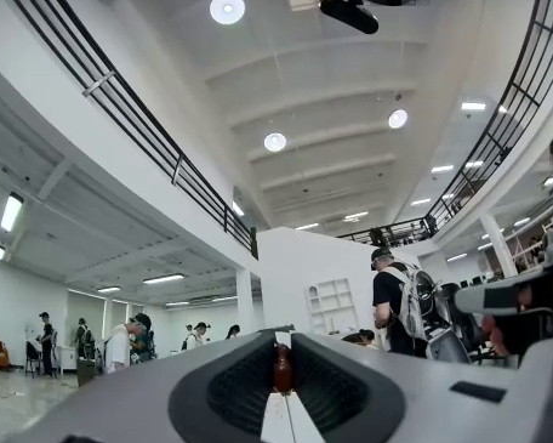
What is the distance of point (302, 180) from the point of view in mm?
7691

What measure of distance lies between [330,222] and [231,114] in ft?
25.09

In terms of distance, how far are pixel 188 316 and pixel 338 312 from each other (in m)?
6.62

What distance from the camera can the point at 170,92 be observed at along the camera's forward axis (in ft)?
10.16

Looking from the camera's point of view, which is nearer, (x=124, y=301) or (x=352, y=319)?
(x=352, y=319)

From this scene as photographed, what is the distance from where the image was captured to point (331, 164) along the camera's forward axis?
7330mm

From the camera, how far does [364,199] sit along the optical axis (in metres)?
9.31

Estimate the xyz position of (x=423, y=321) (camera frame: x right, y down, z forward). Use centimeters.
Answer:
(102.5, 66.4, 93.9)

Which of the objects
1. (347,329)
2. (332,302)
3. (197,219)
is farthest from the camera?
(332,302)

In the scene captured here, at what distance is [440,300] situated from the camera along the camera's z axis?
954mm

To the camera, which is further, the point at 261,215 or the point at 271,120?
the point at 261,215

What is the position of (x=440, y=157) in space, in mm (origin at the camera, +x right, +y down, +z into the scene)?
(6671, -2845, 5885)

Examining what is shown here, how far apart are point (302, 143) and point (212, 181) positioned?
356.3 cm

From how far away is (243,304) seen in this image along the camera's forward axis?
362.3 centimetres

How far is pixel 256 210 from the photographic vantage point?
6.99 meters

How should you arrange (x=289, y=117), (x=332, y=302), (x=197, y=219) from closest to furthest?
(x=197, y=219) → (x=332, y=302) → (x=289, y=117)

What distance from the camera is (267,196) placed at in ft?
27.29

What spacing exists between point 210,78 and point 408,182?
8.12 metres

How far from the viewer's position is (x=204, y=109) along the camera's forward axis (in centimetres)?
399.7

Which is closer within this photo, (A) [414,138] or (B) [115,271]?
(B) [115,271]

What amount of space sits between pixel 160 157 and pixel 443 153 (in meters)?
9.16

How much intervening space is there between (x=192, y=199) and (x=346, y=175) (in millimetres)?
6797

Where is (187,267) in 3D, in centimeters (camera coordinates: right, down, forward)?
(-225.7, 112.5, 427.3)
